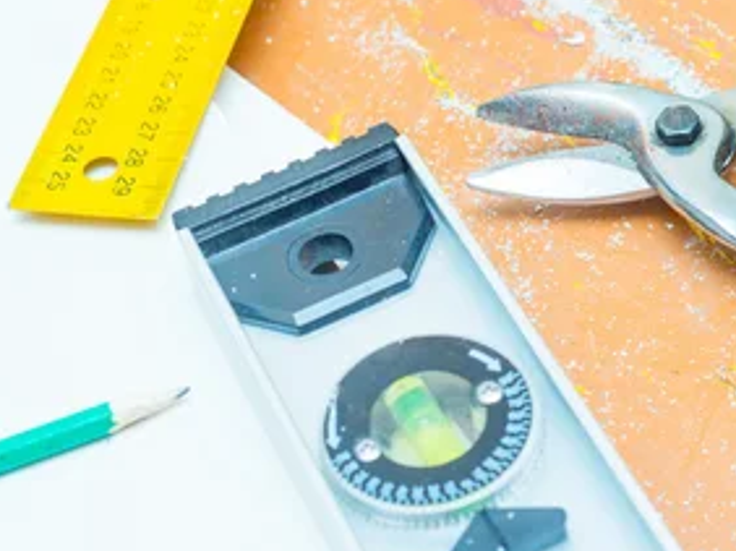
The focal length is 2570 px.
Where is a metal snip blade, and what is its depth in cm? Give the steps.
Pixel: (580, 110)
Opposite edges: (478, 108), (674, 103)
Apparent size = √((674 - 478)² + (108 - 103)²) = 196 px
Actual size ≈ 5.1 cm
Depth = focal length × actual size / apparent size = 2570 × 5.1 / 196 = 66.9 cm
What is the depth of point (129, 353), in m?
0.66
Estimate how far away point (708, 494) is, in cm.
62.1
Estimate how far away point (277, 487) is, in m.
0.63
